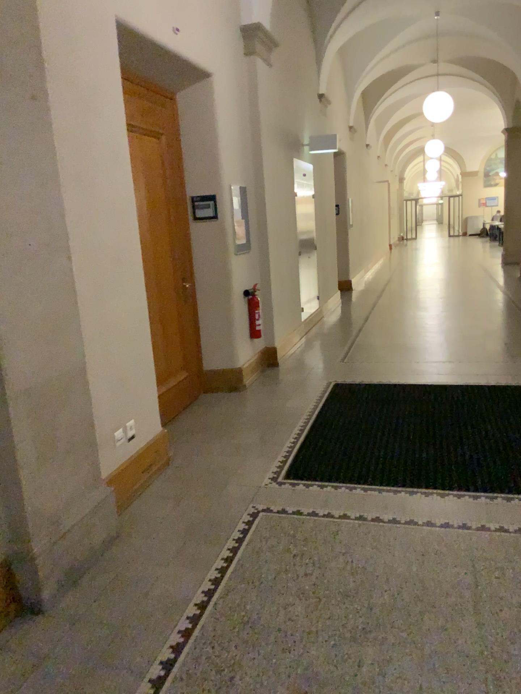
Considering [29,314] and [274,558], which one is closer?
[29,314]

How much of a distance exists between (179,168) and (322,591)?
3541 mm

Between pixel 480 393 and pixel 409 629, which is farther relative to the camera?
pixel 480 393

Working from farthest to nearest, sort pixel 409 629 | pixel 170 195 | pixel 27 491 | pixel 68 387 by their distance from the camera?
pixel 170 195 > pixel 68 387 > pixel 27 491 > pixel 409 629

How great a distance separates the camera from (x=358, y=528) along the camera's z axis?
2.76m

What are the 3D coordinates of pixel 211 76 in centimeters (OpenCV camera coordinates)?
(-39, -215, 469)

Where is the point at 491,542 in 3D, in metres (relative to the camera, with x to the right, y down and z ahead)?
(1.04, 0.91, 2.58)

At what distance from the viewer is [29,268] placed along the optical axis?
229cm

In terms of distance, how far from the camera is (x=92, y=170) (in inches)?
116

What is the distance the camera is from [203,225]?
495 cm

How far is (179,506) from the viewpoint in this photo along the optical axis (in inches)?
122

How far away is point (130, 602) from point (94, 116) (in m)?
2.34

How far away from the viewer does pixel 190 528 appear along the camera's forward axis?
2.87 metres

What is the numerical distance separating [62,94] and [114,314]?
1.11m

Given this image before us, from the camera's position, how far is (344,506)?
2.97m

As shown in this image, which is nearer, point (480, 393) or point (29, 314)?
point (29, 314)

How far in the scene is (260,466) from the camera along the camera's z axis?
3.53 meters

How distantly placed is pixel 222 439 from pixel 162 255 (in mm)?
1460

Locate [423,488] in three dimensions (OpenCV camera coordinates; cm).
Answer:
(89, 81, 311)

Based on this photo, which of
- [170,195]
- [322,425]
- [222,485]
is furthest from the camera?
[170,195]

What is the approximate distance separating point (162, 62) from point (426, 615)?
12.2ft

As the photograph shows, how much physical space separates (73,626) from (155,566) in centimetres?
44

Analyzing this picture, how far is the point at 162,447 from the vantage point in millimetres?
3693
